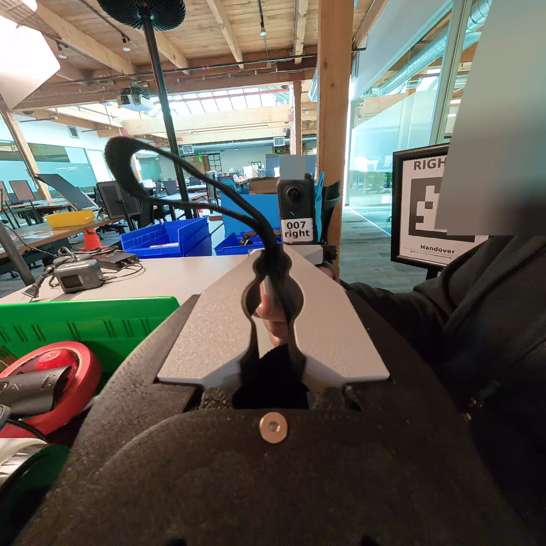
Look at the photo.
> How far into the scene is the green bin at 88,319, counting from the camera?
Somewhere near 0.279 m.
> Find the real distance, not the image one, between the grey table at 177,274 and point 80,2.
Estimated: 5.169 m.
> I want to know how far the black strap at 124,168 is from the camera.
About 0.095 m from the camera.
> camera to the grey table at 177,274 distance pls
Close to 0.591 m.
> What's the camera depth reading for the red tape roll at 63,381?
It's about 0.228 m away.
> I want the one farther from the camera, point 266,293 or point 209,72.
Point 209,72 sits farther back.
